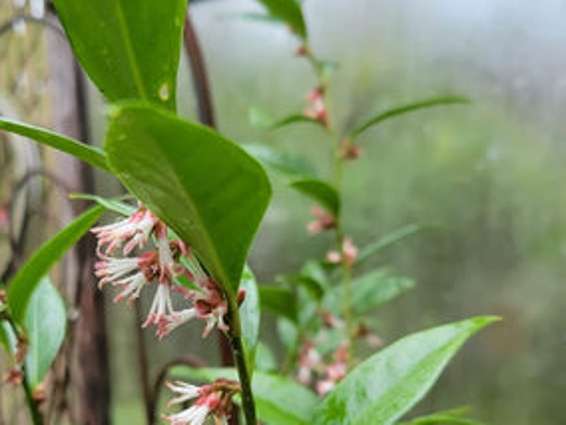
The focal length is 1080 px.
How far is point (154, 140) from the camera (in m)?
0.180
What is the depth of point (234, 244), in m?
0.202
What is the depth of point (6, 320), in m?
0.277
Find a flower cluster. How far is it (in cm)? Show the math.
Position in the image: (158, 268)
Edges: (100, 226), (226, 330)
Span in the image = √((226 - 100)² + (330 - 226)²) = 163 px
True span ≈ 3.3 cm
Depth = focal length × true span / span in the image = 1080 × 3.3 / 163 = 21.9 cm
